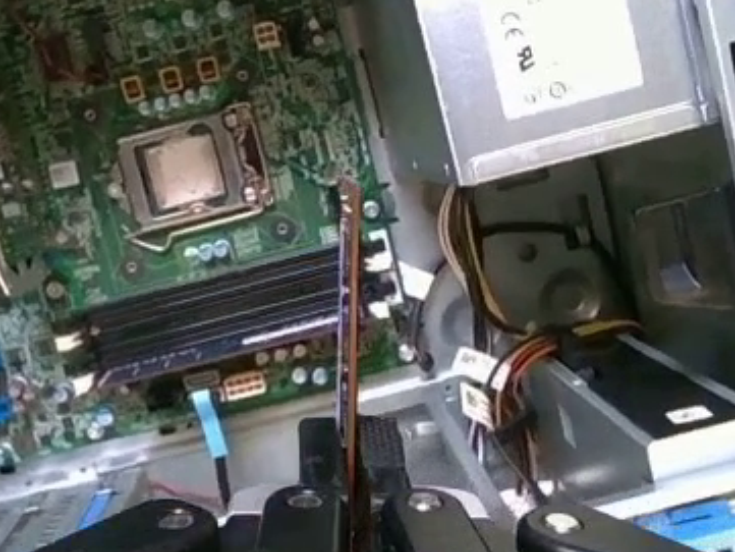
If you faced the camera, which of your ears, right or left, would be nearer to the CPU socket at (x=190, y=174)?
Right
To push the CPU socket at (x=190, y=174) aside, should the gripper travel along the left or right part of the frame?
Left
